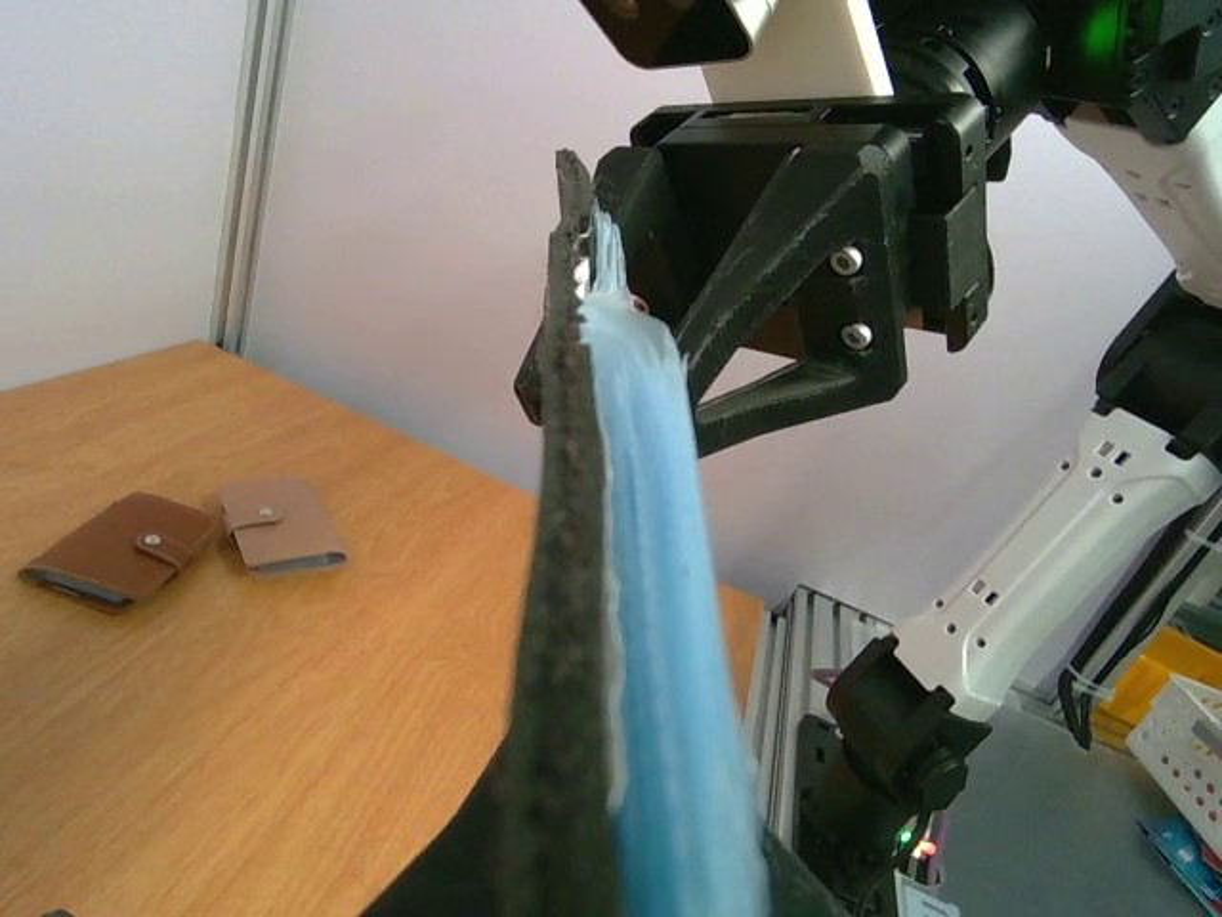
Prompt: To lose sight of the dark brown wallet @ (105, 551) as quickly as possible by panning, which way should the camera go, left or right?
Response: right

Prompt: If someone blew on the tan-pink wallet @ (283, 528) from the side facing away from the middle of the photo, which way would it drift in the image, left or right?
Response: right

